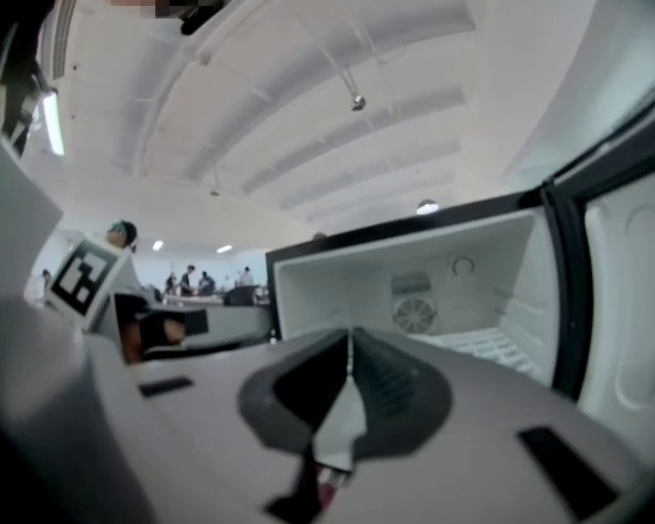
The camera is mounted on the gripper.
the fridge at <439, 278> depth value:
0.32m.
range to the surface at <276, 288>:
0.28m.
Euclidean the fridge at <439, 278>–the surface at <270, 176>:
4.08m.
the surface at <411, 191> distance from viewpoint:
3.89m.
